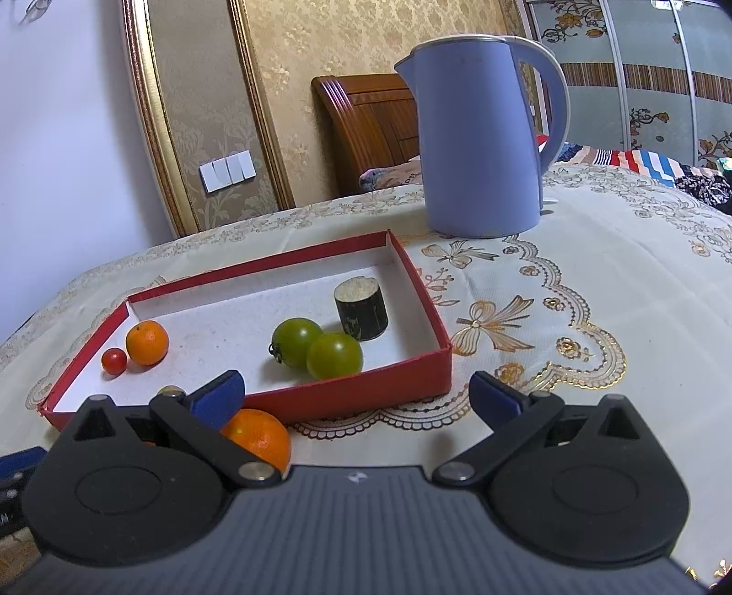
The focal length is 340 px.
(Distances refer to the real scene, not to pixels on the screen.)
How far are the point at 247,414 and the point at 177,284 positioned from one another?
0.240 meters

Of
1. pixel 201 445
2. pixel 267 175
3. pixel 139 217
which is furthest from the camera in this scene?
pixel 267 175

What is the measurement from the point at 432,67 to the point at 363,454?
36.6 centimetres

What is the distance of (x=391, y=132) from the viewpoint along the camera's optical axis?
50.24 inches

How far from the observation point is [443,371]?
0.574 ft

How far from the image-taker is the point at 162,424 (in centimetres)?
7.2

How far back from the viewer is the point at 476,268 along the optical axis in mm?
301

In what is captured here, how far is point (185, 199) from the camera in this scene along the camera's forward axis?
898 millimetres

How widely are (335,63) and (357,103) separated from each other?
0.710 feet

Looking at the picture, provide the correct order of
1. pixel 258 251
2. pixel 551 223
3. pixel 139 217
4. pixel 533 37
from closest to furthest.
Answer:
pixel 551 223
pixel 258 251
pixel 139 217
pixel 533 37

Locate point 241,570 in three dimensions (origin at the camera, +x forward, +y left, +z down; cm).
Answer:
(3.3, 1.6, 3.8)

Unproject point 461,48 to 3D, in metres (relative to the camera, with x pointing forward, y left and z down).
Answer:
(0.279, -0.110, -0.254)

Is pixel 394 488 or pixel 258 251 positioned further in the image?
pixel 258 251

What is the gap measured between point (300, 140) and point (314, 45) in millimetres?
422

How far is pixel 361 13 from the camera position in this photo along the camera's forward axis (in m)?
1.151

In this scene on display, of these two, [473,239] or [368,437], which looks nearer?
[368,437]

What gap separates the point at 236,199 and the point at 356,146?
474 mm

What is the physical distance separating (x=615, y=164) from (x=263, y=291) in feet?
6.548

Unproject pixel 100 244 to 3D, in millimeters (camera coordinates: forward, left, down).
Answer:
(826, 790, -144)

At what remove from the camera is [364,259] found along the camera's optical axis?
0.339 m

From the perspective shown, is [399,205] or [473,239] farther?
[399,205]

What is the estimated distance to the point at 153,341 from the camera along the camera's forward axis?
0.261 meters

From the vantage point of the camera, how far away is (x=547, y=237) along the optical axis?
0.326 meters
